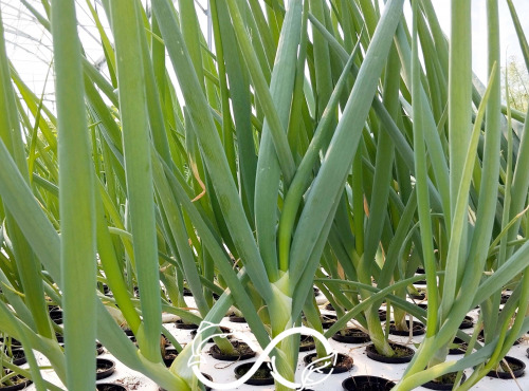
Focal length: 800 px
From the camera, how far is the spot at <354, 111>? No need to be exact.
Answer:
65 centimeters
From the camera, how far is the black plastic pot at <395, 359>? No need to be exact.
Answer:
84 centimeters
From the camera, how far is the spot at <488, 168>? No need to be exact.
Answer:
64 centimeters
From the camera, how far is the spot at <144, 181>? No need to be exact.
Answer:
57 centimeters
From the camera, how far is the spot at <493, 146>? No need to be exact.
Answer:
64 centimeters
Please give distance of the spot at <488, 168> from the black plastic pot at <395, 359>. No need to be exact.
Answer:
28 centimeters
